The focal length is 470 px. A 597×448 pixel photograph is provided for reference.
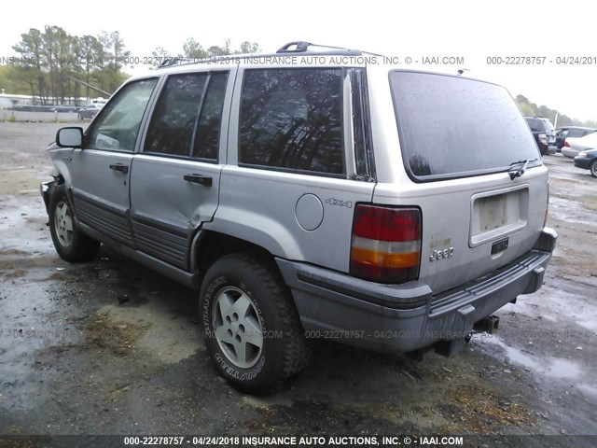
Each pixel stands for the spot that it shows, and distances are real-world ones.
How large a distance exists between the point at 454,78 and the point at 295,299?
1565 millimetres

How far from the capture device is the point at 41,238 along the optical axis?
5.68m

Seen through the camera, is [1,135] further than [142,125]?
Yes

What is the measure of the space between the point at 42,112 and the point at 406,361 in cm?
5085

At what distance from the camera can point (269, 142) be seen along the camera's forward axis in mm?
2613

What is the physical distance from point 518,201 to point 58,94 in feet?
244

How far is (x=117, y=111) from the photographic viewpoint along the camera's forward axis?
400 cm

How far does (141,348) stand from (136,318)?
495 mm

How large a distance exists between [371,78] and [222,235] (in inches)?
50.1

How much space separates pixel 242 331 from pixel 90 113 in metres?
43.6

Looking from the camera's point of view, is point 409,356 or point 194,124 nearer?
point 409,356

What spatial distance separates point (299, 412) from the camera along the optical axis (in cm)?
265

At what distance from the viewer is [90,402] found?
104 inches

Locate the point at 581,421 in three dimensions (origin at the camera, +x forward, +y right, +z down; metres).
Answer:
(2.70, 1.64, 1.14)

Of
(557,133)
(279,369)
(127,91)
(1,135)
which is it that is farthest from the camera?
(557,133)

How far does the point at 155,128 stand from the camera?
3.42 meters

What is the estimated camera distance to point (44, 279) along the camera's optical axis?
4371 millimetres

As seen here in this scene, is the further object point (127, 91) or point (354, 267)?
point (127, 91)

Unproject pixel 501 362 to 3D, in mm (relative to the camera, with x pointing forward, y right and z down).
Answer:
(3312, 1442, 985)

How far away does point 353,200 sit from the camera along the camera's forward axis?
217 centimetres

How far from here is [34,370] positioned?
294 centimetres

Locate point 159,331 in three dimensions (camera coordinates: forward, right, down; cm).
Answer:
(349, -104, 81)

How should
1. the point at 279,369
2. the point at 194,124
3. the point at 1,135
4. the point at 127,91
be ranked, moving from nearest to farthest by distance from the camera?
the point at 279,369 < the point at 194,124 < the point at 127,91 < the point at 1,135
